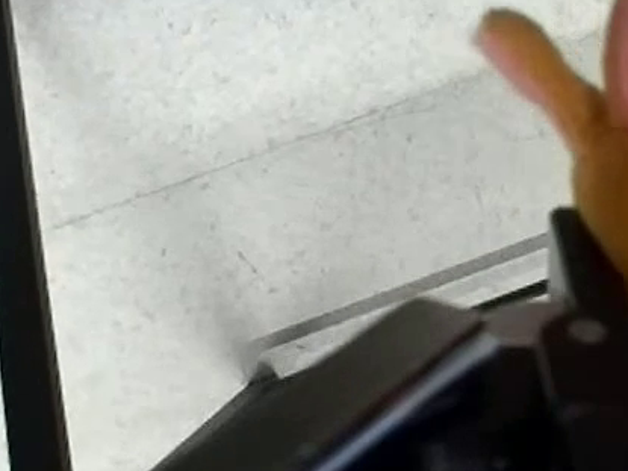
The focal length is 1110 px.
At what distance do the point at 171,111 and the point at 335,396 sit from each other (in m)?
0.836

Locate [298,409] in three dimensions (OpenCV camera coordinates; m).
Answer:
(-0.001, 0.017, 0.114)

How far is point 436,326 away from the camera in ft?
0.413

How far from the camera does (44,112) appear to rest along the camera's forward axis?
0.936 metres

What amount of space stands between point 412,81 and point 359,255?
172mm

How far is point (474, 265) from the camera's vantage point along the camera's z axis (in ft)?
3.311

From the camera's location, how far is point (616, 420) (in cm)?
10.2

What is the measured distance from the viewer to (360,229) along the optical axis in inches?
38.89

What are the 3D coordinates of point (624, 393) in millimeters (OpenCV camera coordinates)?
(31, 16, 109)

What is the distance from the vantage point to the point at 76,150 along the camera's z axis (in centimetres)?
95.0

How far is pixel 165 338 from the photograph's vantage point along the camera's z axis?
40.94 inches

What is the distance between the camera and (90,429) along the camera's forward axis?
42.74 inches

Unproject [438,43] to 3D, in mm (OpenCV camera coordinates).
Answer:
(102, -159, 906)

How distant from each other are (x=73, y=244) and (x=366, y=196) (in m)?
0.253

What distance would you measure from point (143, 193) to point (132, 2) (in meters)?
0.166

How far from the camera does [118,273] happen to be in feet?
3.303
